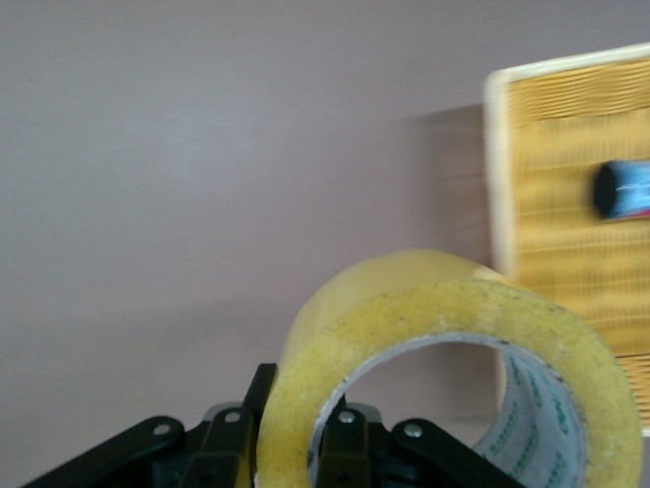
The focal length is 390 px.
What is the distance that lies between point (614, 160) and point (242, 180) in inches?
12.46

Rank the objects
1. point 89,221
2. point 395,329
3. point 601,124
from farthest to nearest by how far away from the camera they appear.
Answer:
1. point 89,221
2. point 601,124
3. point 395,329

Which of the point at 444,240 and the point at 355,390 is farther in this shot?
the point at 355,390

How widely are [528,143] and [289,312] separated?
0.252 m

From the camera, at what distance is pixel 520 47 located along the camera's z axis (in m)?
0.322

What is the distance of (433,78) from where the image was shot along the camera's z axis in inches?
12.97

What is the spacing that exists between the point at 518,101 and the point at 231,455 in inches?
12.07

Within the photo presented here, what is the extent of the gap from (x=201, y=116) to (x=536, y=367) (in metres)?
0.324

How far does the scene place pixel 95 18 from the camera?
1.111 ft

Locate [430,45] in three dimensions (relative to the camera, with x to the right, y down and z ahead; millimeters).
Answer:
(86, -167, 326)

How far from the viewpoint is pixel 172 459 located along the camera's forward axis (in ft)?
0.345

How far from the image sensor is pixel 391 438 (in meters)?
0.110

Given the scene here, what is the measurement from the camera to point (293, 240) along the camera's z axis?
353 mm

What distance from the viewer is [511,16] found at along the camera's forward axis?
0.320 m

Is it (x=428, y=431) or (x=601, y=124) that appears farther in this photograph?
(x=601, y=124)

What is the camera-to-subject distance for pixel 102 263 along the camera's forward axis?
0.368 meters

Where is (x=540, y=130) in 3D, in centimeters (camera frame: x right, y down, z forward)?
(17.7, -9.6, 32.4)

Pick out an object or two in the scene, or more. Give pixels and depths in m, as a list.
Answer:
- tape (427, 325): 0.103 m
